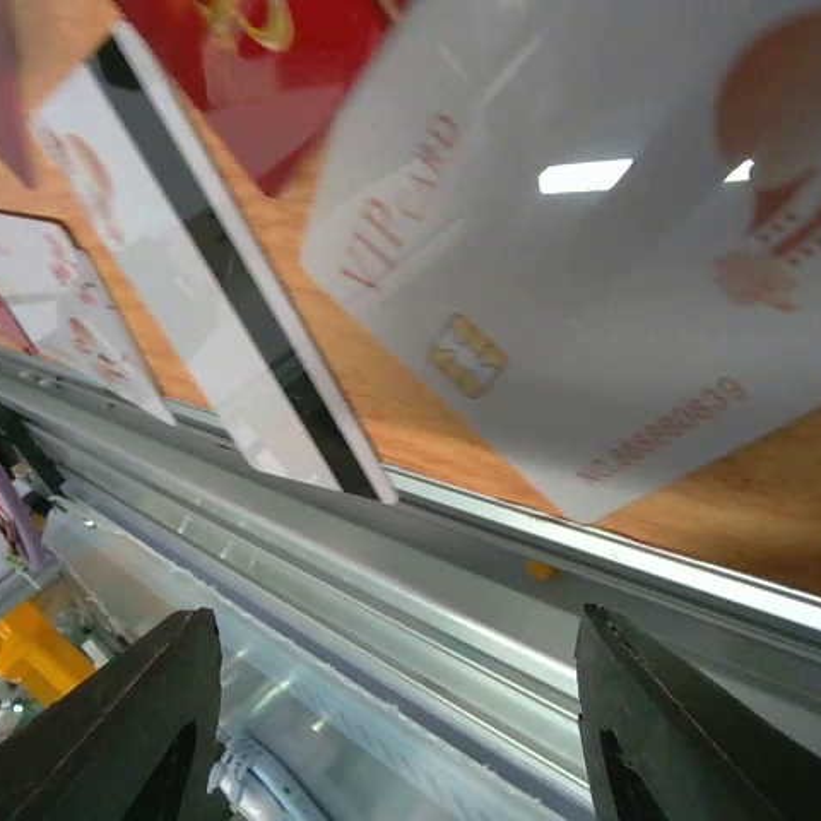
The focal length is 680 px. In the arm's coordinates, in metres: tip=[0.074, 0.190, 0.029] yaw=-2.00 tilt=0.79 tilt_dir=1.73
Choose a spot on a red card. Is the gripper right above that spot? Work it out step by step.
Red card: pixel (271, 67)
Going straight down, the gripper lands at: (501, 523)
Offset right in the image ≈ -0.038 m
Offset up in the image ≈ 0.062 m
Image right, in the arm's axes = (cos(yaw), sin(yaw)) = (cos(-2.00), sin(-2.00)) = (-0.416, -0.909)
Image up, in the arm's axes = (-sin(yaw), cos(yaw)) = (0.909, -0.416)
Move = offset right × image right + offset up × image up = -0.038 × (-0.416, -0.909) + 0.062 × (0.909, -0.416) = (0.072, 0.009) m
Target = tip + move = (0.074, 0.190) + (0.072, 0.009) = (0.146, 0.199) m
Length of the move = √(0.072² + 0.009²) = 0.073 m
Lined up (within 0.02 m)? 0.073 ≥ 0.02, so no
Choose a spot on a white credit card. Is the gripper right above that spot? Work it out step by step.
White credit card: pixel (156, 200)
Going straight down, the gripper lands at: (501, 523)
Offset right in the image ≈ -0.072 m
Offset up in the image ≈ 0.032 m
Image right, in the arm's axes = (cos(yaw), sin(yaw)) = (cos(-2.00), sin(-2.00)) = (-0.416, -0.909)
Image up, in the arm's axes = (-sin(yaw), cos(yaw)) = (0.909, -0.416)
Move = offset right × image right + offset up × image up = -0.072 × (-0.416, -0.909) + 0.032 × (0.909, -0.416) = (0.059, 0.052) m
Target = tip + move = (0.074, 0.190) + (0.059, 0.052) = (0.133, 0.242) m
Length of the move = √(0.059² + 0.052²) = 0.079 m
Lined up (within 0.02 m)? 0.079 ≥ 0.02, so no
